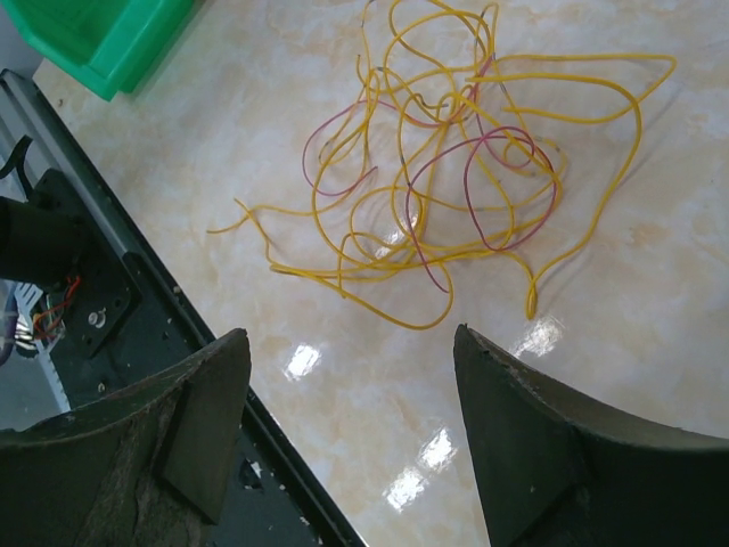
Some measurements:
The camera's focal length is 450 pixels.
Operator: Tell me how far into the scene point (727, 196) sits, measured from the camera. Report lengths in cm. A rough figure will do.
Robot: Approximately 19cm
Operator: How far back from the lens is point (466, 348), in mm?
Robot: Approximately 132mm
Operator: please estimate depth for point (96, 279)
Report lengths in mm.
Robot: Approximately 358mm
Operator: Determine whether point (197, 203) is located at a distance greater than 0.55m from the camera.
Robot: Nope
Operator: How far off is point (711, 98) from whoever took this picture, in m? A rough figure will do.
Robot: Approximately 0.20m
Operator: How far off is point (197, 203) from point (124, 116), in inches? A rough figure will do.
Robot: Approximately 6in
